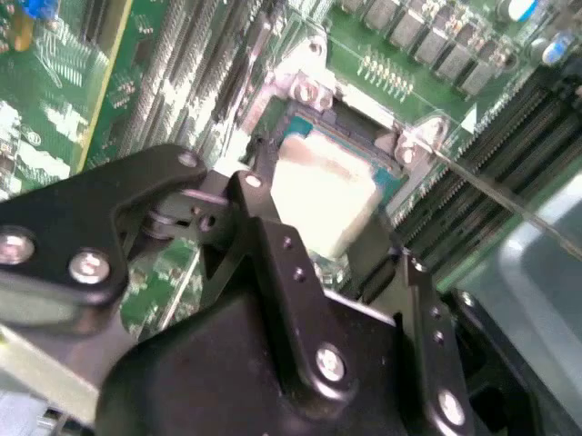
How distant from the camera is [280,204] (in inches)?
5.97

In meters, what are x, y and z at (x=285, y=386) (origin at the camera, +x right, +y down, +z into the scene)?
(-0.001, 0.030, 0.063)

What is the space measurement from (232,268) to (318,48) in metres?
0.083

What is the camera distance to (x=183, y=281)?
0.624 feet

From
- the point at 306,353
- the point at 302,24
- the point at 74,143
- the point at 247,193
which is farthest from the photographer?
the point at 74,143

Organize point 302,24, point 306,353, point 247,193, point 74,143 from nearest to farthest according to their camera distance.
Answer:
point 306,353 → point 247,193 → point 302,24 → point 74,143

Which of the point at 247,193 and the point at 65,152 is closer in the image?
the point at 247,193

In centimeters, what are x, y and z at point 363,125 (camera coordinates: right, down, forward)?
(2.9, -3.5, 14.1)

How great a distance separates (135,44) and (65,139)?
2.61 inches

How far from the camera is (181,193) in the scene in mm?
99

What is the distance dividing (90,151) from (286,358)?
96 millimetres

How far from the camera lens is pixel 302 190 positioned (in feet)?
0.489

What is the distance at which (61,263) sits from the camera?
6.1cm

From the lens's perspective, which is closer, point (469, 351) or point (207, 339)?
point (207, 339)

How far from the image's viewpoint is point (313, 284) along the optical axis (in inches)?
3.15

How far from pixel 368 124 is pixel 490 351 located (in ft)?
0.289

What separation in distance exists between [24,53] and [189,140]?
0.218 feet

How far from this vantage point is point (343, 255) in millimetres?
161

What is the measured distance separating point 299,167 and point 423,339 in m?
0.081

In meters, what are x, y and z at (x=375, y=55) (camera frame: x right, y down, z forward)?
(0.030, -0.057, 0.128)

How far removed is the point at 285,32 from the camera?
12.5cm

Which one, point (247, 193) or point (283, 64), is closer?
point (247, 193)

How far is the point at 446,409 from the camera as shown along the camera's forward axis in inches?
2.76
